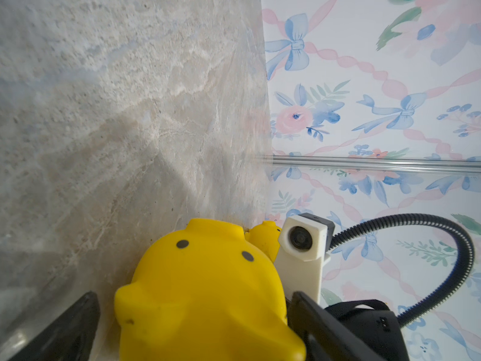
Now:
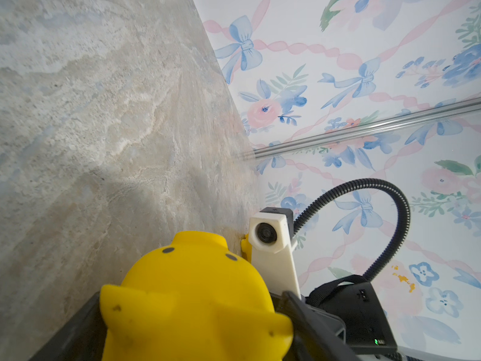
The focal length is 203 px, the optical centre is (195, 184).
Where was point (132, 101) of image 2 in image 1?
[195, 53]
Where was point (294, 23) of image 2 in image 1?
[351, 34]
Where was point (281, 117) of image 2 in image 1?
[309, 129]
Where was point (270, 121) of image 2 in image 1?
[298, 130]
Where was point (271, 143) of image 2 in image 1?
[291, 153]
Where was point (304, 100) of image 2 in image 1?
[337, 117]
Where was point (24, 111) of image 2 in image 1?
[119, 17]
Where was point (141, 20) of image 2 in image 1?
out of view
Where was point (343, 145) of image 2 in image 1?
[363, 174]
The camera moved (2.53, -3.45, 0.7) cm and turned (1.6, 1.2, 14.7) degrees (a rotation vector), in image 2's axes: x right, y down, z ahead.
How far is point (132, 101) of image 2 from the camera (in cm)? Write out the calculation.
Same point in image 1: (195, 53)
Lens distortion: small, but non-square pixels can throw off triangulation
Depth by eye ≈ 19.0 cm
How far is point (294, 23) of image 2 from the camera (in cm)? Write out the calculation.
Same point in image 1: (351, 34)
Lens distortion: small, but non-square pixels can throw off triangulation
Depth by eye ≈ 48.2 cm
